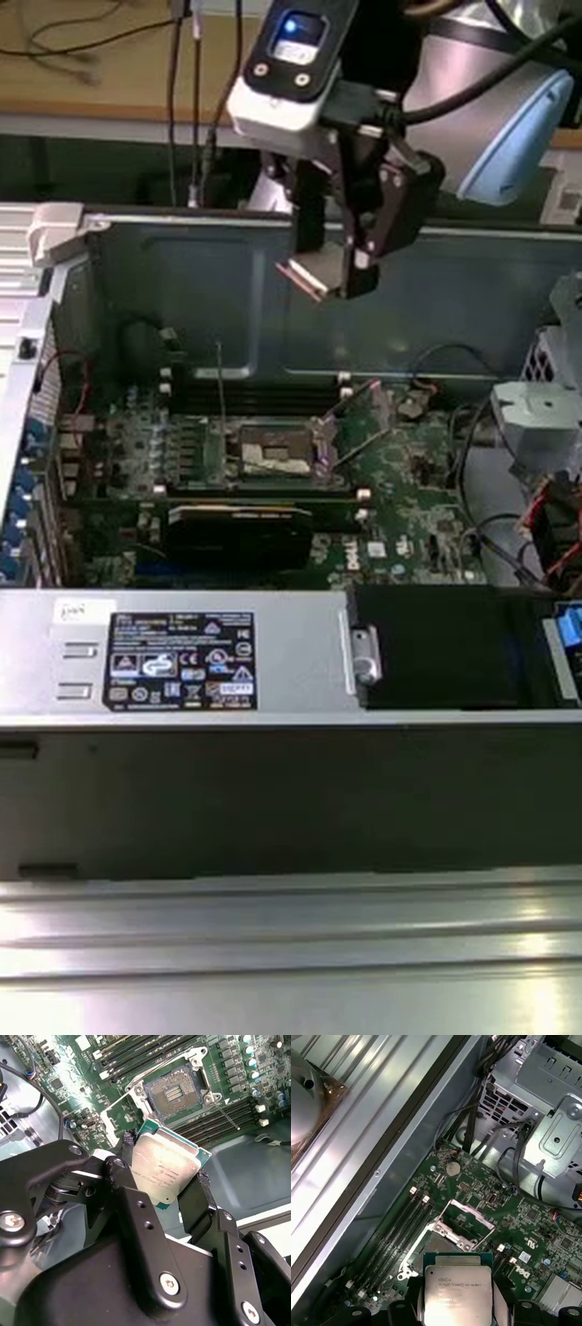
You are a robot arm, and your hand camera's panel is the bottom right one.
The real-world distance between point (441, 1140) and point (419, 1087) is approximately 15 cm.
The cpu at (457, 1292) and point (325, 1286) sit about 21 cm from each other.
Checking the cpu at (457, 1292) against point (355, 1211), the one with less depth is the cpu at (457, 1292).
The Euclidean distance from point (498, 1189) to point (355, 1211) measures 21 cm.
